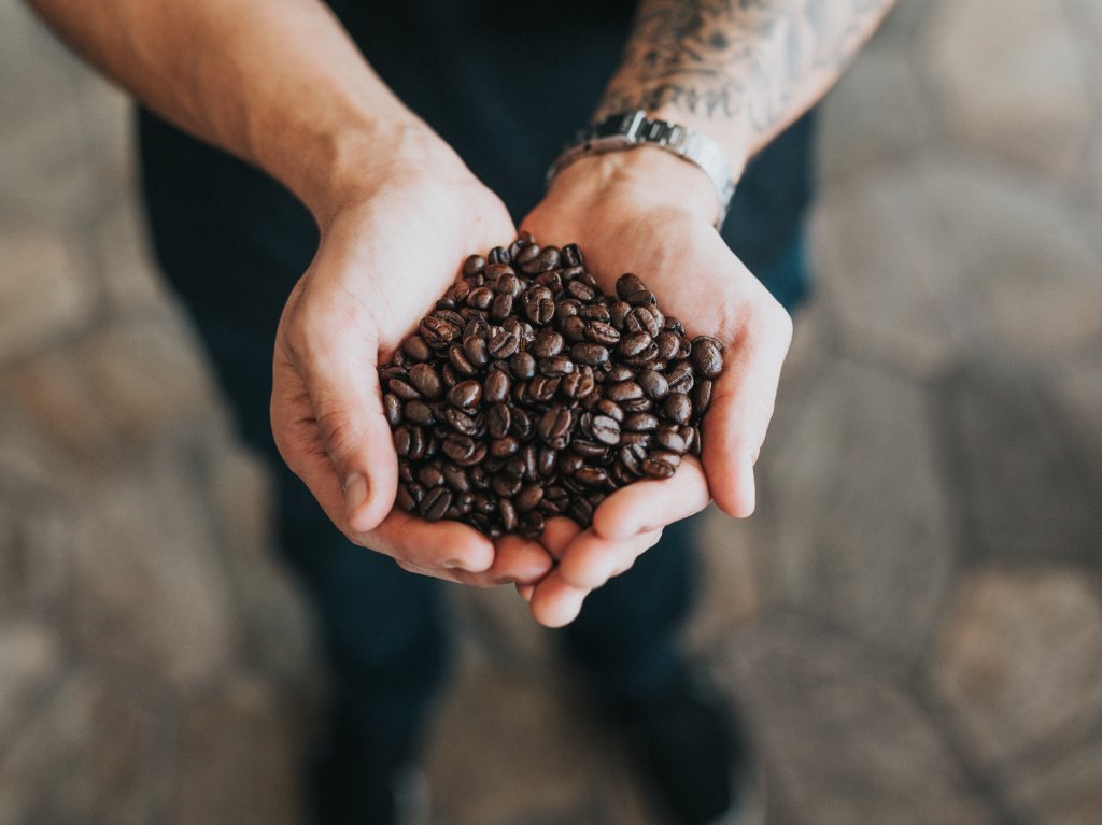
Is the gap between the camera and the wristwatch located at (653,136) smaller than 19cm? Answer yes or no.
No.
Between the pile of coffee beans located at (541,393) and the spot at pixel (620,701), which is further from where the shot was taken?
spot at pixel (620,701)
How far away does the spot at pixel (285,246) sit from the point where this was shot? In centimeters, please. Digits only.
52.1
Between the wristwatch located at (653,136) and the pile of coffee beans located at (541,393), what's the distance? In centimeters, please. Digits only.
11.2
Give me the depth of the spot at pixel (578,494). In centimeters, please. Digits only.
43.3
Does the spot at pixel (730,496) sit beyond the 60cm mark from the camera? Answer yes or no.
No.
